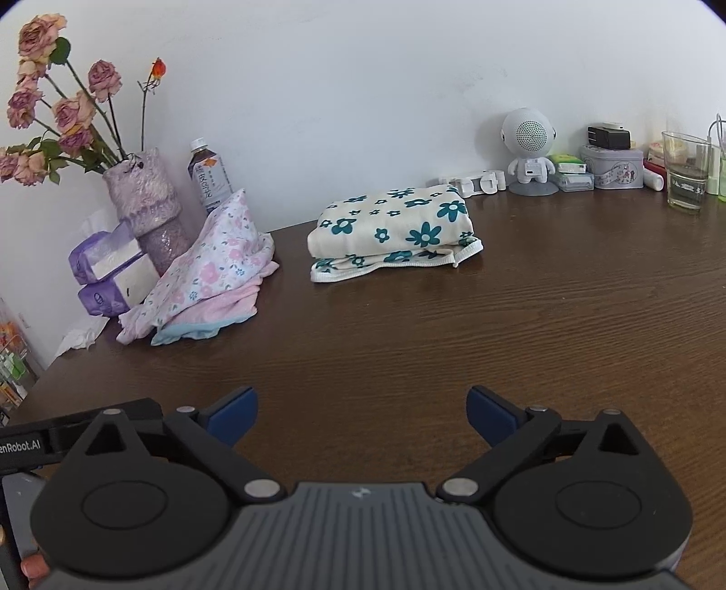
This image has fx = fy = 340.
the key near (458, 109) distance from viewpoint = No key in view
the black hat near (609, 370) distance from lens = No black hat in view
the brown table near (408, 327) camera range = 26.6 centimetres
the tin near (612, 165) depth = 38.9 centimetres
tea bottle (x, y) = (209, 179)
